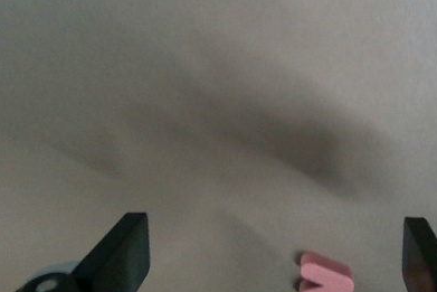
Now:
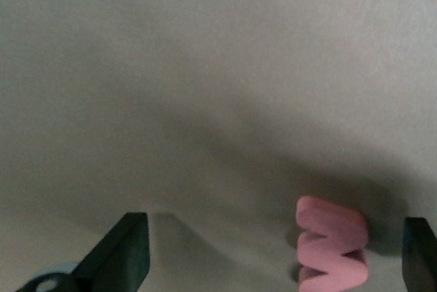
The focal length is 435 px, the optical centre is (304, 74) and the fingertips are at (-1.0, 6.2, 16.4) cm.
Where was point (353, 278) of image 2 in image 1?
out of view
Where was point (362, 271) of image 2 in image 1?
out of view
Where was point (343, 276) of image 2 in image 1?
out of view
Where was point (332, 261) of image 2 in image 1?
out of view
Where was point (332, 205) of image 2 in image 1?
[327, 262]
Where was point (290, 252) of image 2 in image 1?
out of view
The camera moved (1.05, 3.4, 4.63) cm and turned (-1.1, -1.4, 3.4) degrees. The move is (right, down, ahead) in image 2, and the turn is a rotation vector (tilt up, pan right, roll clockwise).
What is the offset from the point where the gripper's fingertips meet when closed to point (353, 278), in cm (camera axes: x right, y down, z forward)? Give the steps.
In image 1: out of view, so can't triangulate
Depth by eye ≈ 14.6 cm
Right of the camera = (x - centre x) · depth / focal length = (353 - 304) · 14.6 / 435 = 1.6 cm
Down from the camera = (y - centre y) · depth / focal length = (278 - 74) · 14.6 / 435 = 6.8 cm
From the fingertips = (right, down, depth) - fingertips = (1.6, 6.8, 14.6) - (-1.0, 6.2, 16.4) = (2.6, 0.6, -1.8) cm
Between the fingers? maybe
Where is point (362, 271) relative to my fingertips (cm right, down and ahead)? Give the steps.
In image 1: out of view, so can't triangulate
Depth by eye ≈ 14.6 cm
Right of the camera = (x - centre x) · depth / focal length = (362 - 304) · 14.6 / 435 = 1.9 cm
Down from the camera = (y - centre y) · depth / focal length = (271 - 74) · 14.6 / 435 = 6.6 cm
From the fingertips = (right, down, depth) - fingertips = (1.9, 6.6, 14.6) - (-1.0, 6.2, 16.4) = (2.9, 0.4, -1.8) cm
Between the fingers? maybe
